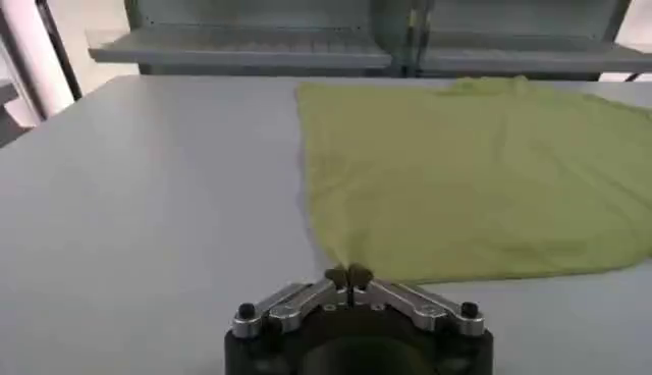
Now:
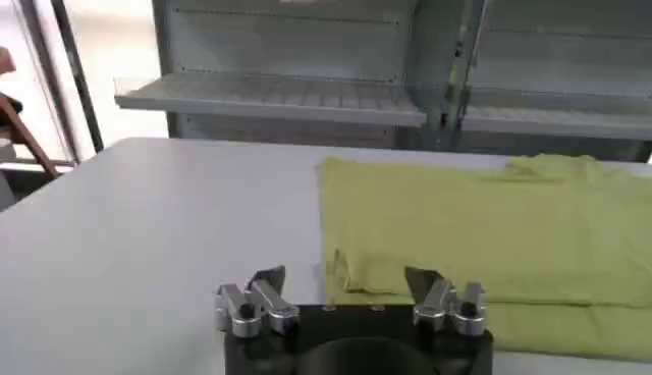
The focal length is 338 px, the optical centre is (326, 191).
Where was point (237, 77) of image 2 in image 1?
[207, 29]
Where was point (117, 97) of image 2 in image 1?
[91, 50]
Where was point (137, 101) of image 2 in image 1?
[111, 53]
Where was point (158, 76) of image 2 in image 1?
[128, 30]
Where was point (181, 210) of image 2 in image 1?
[186, 121]
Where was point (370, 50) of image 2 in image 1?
out of view
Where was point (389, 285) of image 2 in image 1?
[356, 156]
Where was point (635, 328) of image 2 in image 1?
[523, 170]
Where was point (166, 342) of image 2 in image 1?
[198, 190]
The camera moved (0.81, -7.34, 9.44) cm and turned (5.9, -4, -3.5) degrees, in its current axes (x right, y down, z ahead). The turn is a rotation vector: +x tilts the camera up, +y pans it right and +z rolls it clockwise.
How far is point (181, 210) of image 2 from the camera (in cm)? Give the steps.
Same point in image 1: (186, 121)
Lens distortion: small
Corrected for the turn = (186, 121) rotated by (-5.9, 4, 3.5) degrees = (218, 151)
Parallax in y = 151 - 210 = -59 px
Pixels from centre = 151 - 191 = -40 px
Depth = (focal length * move down - pixels from centre * move ahead) / parallax = (338 * (-7.34) - (-40) * 9.44) / (-59) = (-2480.92 - (-377.6)) / (-59) = -2103.32 / (-59) = 35.6 cm
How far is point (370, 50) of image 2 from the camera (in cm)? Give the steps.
Same point in image 1: out of view, so can't triangulate
Depth by eye: about 123.3 cm
